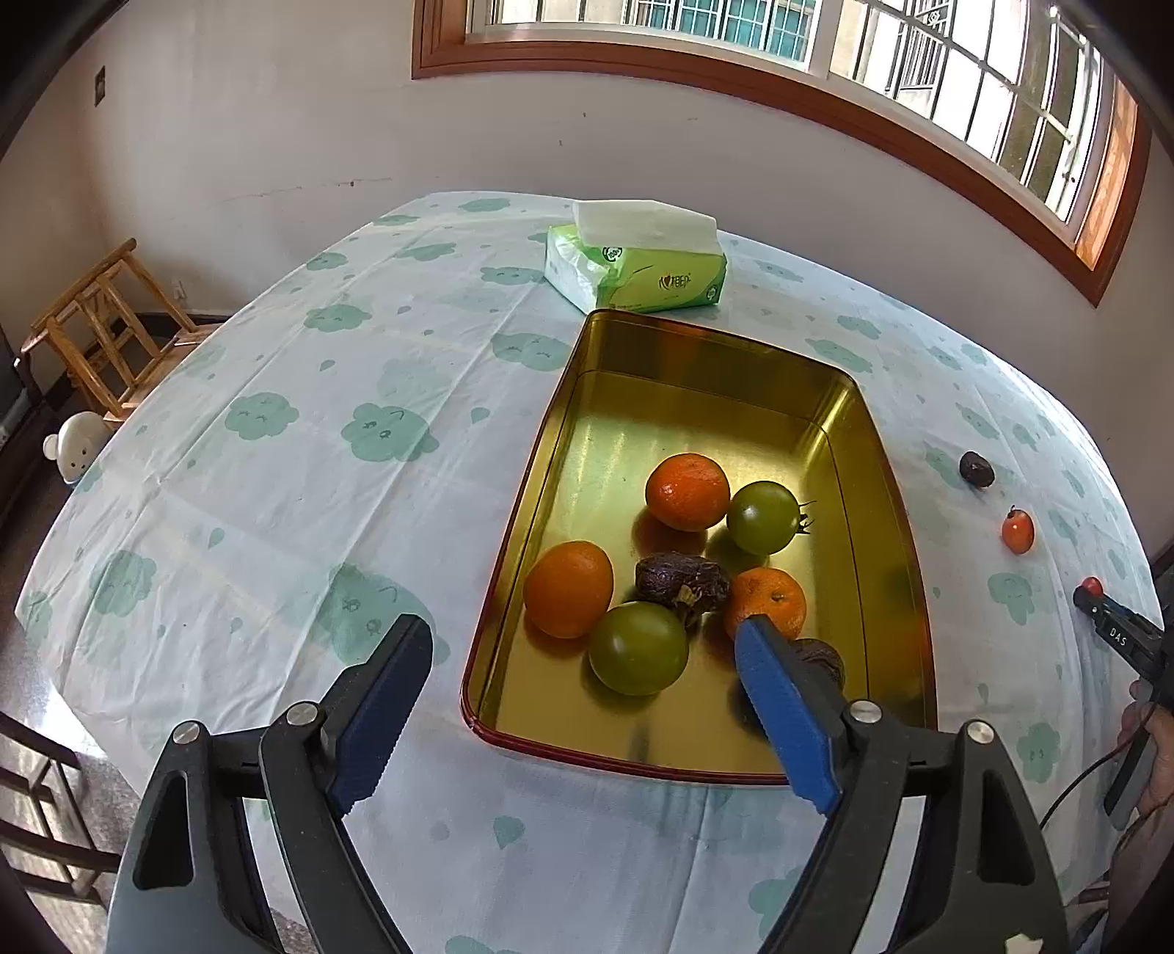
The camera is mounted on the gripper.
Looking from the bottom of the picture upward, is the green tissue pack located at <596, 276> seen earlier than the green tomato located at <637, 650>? no
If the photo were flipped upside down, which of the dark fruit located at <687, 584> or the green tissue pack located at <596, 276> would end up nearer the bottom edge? the green tissue pack
